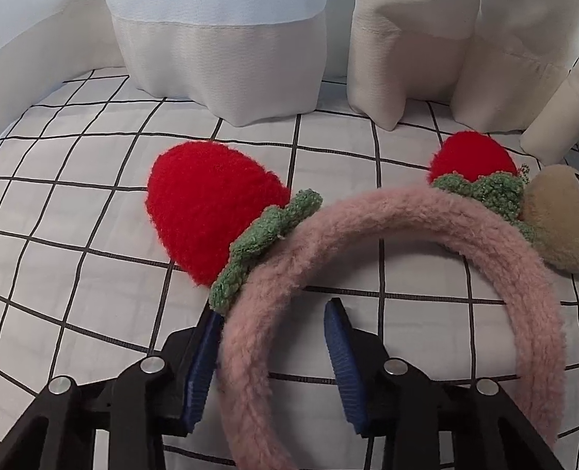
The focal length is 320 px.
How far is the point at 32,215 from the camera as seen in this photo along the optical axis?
0.144 meters

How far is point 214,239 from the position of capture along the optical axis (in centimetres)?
11.1

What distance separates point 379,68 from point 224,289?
139 millimetres

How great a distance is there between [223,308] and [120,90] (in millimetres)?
201

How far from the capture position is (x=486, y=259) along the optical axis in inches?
4.87

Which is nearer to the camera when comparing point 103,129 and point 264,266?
point 264,266

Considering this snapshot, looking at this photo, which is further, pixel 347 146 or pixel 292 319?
pixel 347 146

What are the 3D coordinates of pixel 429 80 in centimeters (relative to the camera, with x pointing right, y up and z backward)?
(9.5, 10.2, -18.0)

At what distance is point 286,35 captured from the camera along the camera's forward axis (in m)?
0.136

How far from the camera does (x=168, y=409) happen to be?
0.066m

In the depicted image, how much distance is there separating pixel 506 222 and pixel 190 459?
163 mm

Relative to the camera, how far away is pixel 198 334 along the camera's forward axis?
92mm

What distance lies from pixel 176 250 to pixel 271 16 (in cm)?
11.5

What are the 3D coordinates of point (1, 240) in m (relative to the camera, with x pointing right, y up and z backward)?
(-0.177, -0.005, -0.135)

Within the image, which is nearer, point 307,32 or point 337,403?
point 337,403

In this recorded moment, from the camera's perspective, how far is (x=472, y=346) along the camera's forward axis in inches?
4.90

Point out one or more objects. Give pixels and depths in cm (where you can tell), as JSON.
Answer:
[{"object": "tan plush ball", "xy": [568, 223]}, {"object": "pink fuzzy headband", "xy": [383, 254], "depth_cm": 14.5}]

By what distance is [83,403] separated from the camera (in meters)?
0.064
